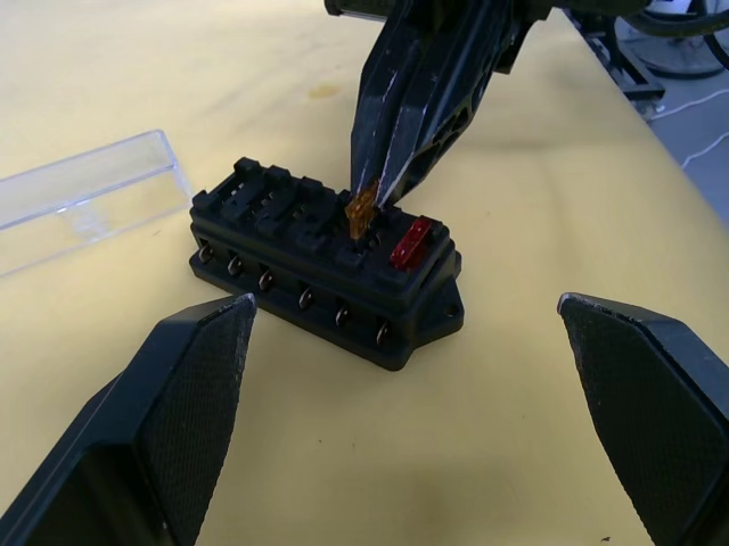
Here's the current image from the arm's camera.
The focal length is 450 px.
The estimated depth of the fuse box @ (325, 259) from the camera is 140 mm.
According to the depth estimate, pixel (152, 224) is 202 mm from the camera.
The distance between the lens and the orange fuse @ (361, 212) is 130 mm.
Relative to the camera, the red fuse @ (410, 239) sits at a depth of 134 mm.
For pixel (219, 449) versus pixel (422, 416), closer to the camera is pixel (219, 449).
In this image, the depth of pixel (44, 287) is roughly 182 mm.
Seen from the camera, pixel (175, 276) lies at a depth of 183 mm.
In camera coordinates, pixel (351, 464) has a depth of 125 mm.
